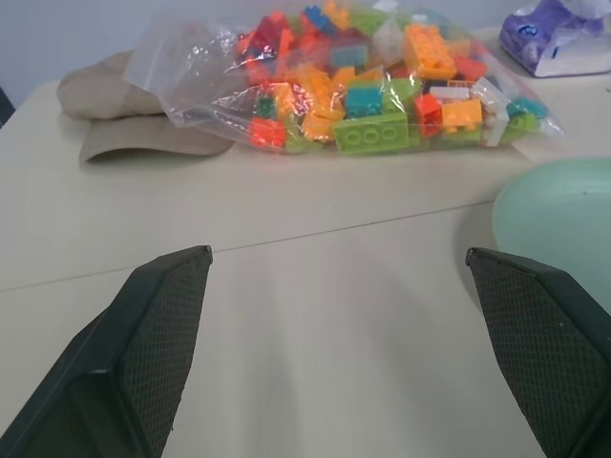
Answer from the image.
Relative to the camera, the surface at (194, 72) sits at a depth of thirty-six centimetres.
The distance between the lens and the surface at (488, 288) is nine centimetres.
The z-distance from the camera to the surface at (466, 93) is thirty centimetres.
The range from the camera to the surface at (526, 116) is thirty centimetres.
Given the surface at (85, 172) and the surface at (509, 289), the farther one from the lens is the surface at (85, 172).
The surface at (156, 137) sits thirty-five centimetres from the camera.
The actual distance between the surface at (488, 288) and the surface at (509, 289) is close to one centimetre.
